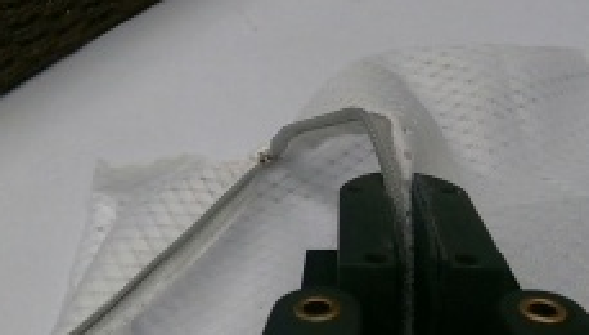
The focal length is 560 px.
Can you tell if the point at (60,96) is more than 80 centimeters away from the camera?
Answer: No.
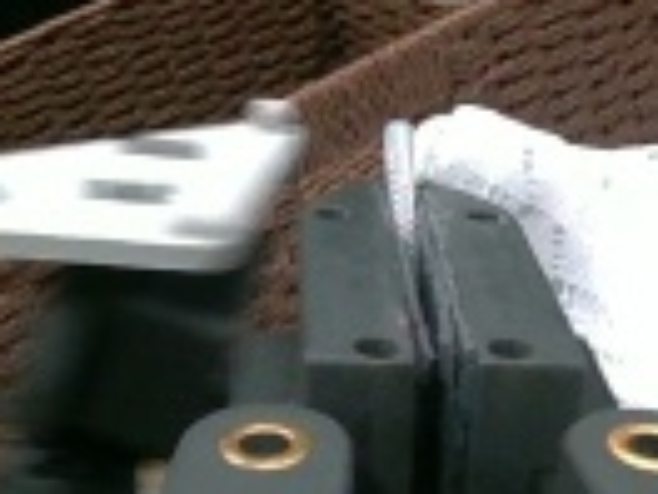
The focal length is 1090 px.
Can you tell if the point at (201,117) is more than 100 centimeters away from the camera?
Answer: No.
